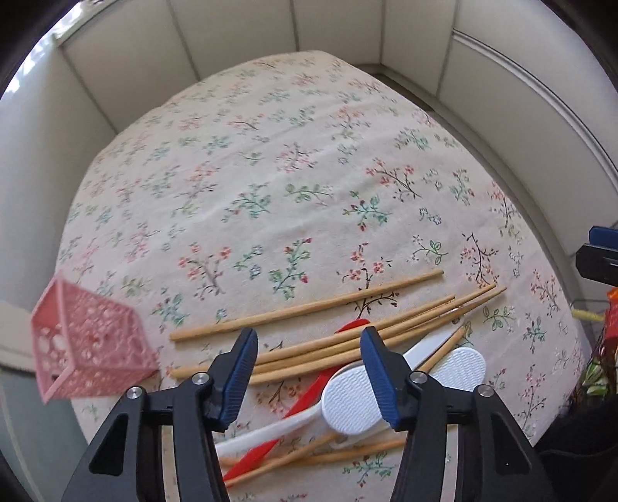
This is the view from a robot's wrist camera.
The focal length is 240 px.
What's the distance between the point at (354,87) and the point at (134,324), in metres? About 0.439 metres, straight-line.
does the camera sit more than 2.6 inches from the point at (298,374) yes
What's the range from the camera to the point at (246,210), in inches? Looks like 8.7 inches.
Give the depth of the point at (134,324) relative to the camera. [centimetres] Somewhere near 16.9 centimetres.
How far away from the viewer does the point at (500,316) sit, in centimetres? I'd estimate 16.4 centimetres.
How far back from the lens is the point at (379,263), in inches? Somewhere near 7.5 inches.
